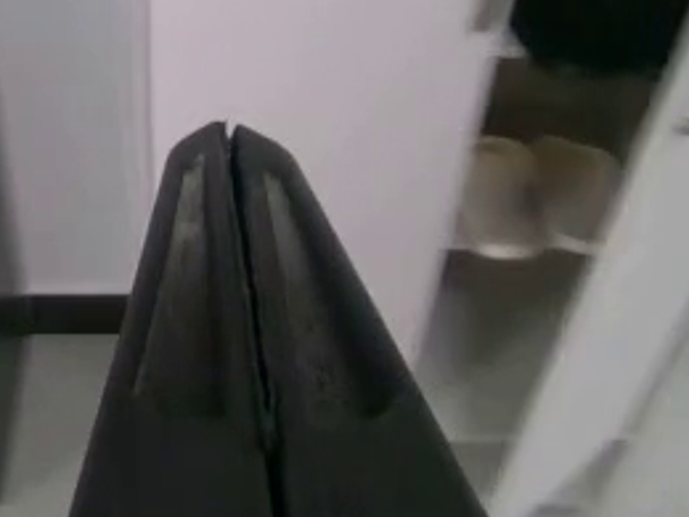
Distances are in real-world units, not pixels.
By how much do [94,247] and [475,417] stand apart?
0.528 metres

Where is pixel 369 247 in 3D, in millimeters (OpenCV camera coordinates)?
(18, -10, 800)

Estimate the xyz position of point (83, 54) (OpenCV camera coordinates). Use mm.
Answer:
(-297, -233, 945)

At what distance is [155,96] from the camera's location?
2.138 ft

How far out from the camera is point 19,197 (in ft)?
3.519

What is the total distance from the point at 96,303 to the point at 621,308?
713 mm

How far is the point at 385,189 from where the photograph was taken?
2.499ft

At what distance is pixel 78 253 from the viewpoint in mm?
1153

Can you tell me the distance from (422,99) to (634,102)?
16.44 inches

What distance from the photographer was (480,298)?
1.173 metres

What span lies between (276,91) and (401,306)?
0.898ft

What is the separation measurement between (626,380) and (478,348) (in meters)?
0.218

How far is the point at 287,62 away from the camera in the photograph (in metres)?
0.657

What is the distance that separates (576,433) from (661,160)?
0.362 m

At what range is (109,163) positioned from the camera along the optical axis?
105.7 centimetres

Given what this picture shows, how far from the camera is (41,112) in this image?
98.9cm

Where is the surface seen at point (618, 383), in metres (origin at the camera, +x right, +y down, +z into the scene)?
(0.252, 0.117, 0.911)

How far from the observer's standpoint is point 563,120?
1.061 meters
